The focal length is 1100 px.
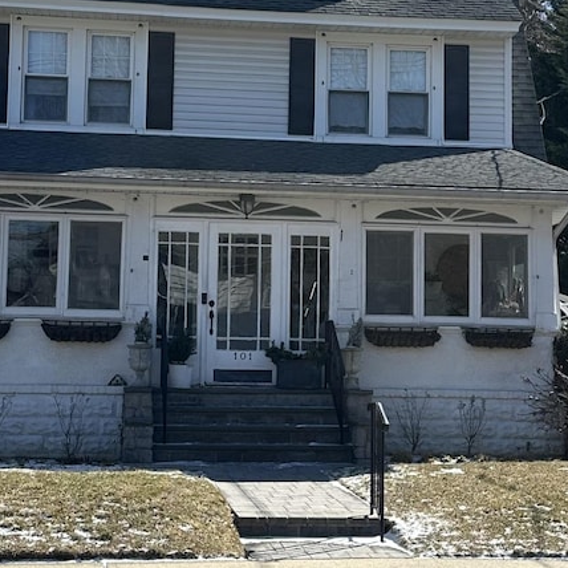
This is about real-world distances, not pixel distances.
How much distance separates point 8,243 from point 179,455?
3.83m

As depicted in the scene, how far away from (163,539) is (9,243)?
657 cm

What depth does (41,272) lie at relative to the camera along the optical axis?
580 inches

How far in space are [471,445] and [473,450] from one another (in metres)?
0.08

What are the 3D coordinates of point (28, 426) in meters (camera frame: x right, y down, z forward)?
(-3.30, 1.84, 14.19)

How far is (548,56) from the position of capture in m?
26.9

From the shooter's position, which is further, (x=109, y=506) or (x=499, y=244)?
(x=499, y=244)

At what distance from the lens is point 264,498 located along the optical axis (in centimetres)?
1117

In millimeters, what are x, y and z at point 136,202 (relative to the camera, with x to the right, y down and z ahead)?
(-2013, -1110, 14886)

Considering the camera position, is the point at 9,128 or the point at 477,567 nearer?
the point at 477,567

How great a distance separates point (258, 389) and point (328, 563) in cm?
542

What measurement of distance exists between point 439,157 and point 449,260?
5.61 feet

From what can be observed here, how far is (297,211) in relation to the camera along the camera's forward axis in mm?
15230

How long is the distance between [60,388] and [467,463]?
208 inches

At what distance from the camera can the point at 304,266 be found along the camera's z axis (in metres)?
15.4

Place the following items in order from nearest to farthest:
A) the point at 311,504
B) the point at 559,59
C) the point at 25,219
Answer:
the point at 311,504, the point at 25,219, the point at 559,59

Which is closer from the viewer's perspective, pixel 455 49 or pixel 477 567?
pixel 477 567

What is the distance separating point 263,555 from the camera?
30.8ft

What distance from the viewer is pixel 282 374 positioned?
48.2 ft

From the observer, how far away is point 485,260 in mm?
15494

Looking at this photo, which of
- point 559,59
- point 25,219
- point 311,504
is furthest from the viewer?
point 559,59

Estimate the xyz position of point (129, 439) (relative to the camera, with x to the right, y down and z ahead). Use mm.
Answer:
(-1853, 1867, 13210)

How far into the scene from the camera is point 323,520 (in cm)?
1031
